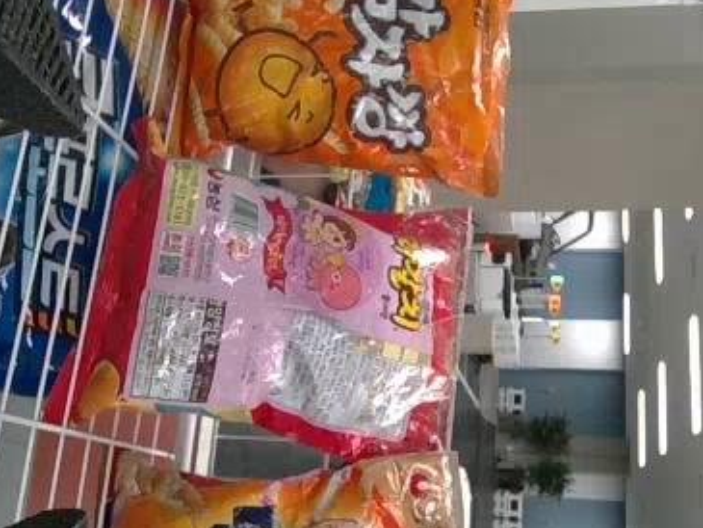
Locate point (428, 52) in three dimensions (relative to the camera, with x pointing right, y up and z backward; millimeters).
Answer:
(50, 136, -499)

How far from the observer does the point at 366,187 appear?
1555 millimetres

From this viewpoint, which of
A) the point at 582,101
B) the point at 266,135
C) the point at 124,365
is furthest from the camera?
the point at 582,101

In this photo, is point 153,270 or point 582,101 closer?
point 153,270

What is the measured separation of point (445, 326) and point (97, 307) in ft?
0.665

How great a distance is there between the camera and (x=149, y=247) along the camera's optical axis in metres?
0.397

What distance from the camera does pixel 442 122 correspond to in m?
0.500

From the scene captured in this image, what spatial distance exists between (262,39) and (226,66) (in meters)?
0.028

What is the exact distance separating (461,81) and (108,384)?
0.953 ft

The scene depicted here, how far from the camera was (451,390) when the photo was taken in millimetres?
467

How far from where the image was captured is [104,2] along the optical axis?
1.586 feet

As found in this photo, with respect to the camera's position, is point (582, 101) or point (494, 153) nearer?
point (494, 153)

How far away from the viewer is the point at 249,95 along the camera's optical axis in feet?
1.587

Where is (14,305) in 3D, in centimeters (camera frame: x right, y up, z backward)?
(-19.4, -2.5, -44.4)

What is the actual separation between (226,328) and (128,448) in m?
0.105

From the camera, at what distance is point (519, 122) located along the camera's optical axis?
191.7cm

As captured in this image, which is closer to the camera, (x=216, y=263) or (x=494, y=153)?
(x=216, y=263)

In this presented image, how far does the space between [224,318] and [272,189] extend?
0.088 meters

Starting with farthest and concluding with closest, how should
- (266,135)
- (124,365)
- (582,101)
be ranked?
(582,101)
(266,135)
(124,365)

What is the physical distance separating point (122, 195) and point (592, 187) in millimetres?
1895

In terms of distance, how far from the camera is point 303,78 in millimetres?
484

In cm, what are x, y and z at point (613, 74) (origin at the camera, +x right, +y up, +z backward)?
(59.1, 42.7, -171.8)

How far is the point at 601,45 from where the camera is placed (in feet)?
5.653
